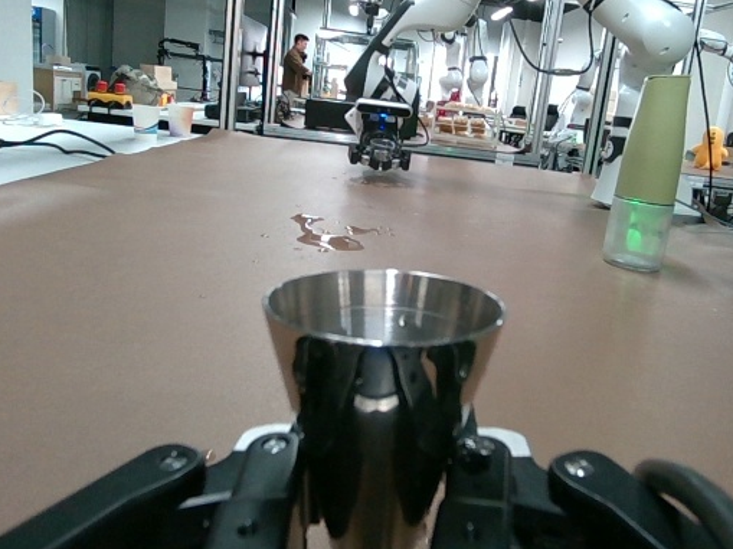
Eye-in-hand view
Prompt: The shiny metal cone-shaped cup at (382, 349) closer than 0.045m to the fingertips? True or false?
Response: false

